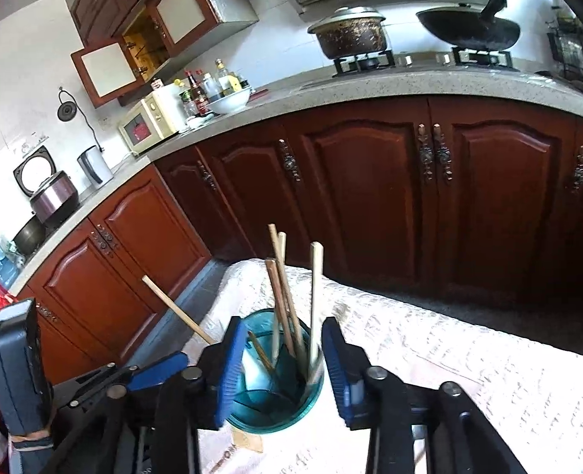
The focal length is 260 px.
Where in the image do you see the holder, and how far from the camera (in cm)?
(276, 392), 23.2 cm

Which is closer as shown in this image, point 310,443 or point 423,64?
point 310,443

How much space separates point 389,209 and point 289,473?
68.5cm

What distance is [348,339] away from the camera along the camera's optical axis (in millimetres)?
322

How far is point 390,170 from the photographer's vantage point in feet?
2.08

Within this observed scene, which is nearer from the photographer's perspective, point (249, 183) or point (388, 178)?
point (388, 178)

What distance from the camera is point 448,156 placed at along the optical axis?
1.686 feet

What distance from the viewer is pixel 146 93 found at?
1339 millimetres

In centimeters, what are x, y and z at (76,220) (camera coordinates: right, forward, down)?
(-92.0, 81.0, -9.6)

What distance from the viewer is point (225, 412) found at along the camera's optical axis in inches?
2.64

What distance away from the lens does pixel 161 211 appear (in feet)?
3.92

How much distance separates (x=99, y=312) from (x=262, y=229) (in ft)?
2.92

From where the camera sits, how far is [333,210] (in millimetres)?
826

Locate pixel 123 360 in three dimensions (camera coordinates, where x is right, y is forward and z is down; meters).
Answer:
(-0.888, 1.021, 0.639)

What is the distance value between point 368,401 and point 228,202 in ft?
3.44

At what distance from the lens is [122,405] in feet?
0.18

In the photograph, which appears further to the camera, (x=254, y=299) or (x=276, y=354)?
(x=254, y=299)

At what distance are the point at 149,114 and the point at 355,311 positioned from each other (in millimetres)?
1413
